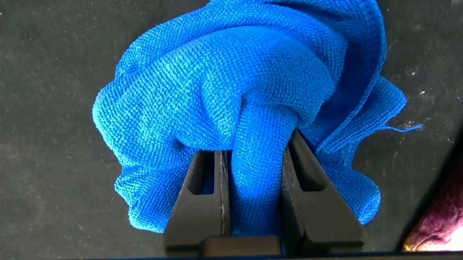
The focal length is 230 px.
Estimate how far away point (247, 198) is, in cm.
8.5
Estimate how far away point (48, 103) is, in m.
0.11
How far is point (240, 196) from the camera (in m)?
0.09
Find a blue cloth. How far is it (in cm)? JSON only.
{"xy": [239, 94], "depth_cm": 7.7}
